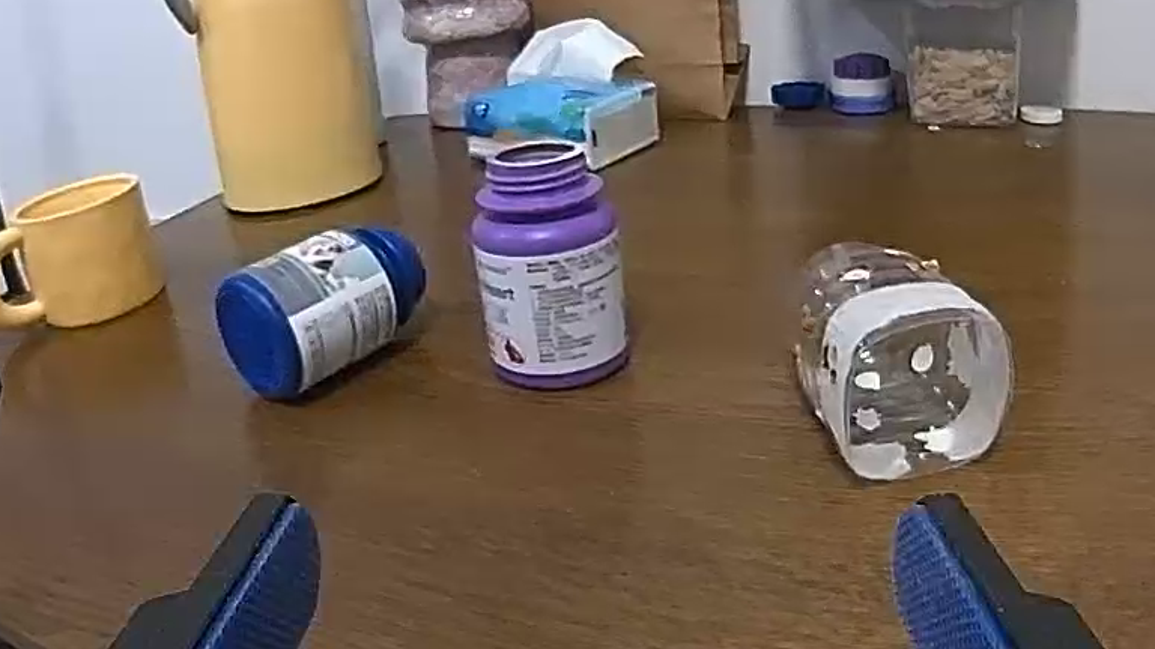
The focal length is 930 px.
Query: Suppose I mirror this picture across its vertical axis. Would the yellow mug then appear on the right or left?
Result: Right
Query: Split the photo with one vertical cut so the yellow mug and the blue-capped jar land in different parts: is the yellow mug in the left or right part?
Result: Left
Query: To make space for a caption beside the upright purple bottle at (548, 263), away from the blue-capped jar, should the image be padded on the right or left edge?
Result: Right
